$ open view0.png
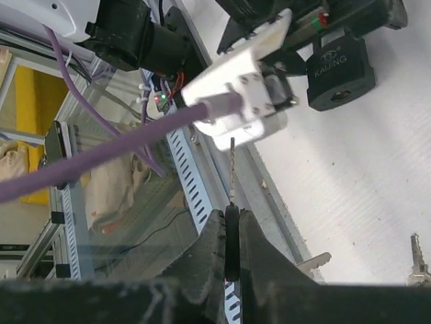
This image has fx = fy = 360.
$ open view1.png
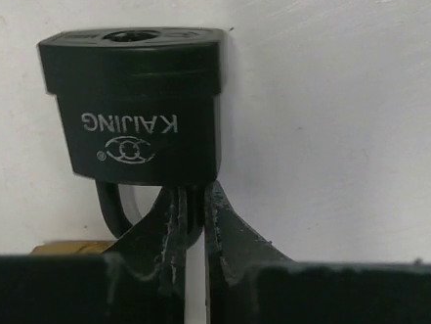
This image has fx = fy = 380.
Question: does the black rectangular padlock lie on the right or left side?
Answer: Left.

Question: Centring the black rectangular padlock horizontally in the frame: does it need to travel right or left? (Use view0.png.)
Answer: Left.

